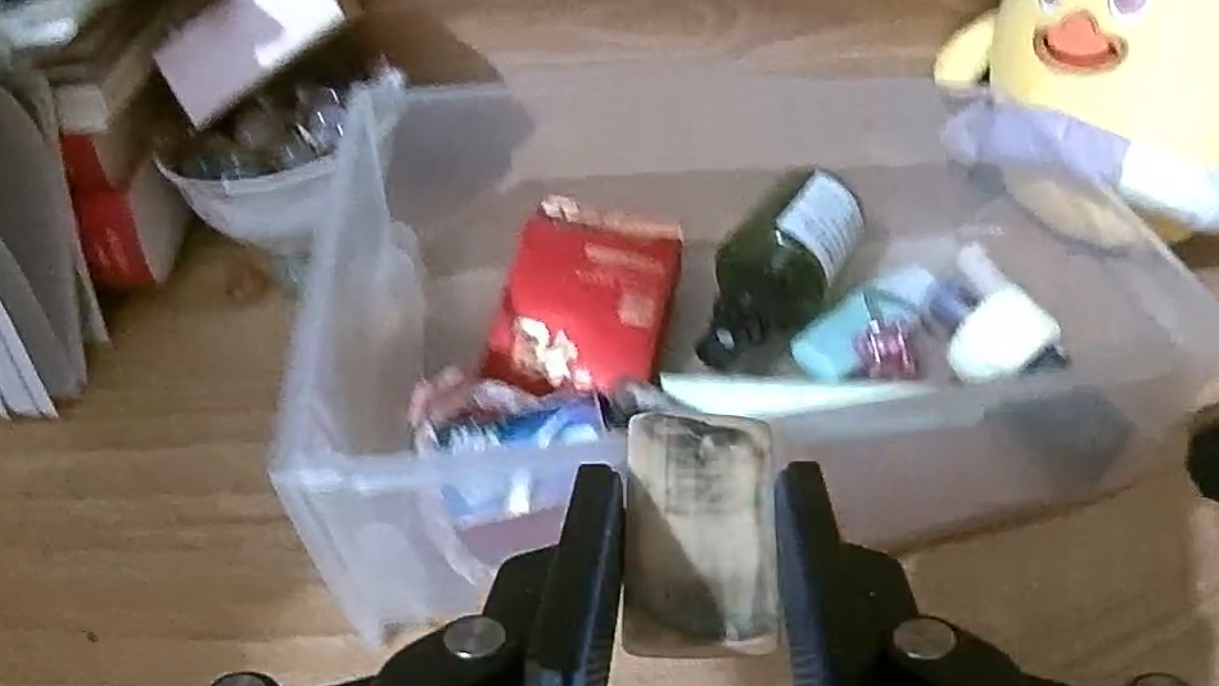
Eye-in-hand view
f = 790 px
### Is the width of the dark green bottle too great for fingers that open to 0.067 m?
No.

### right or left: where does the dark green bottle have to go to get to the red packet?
left

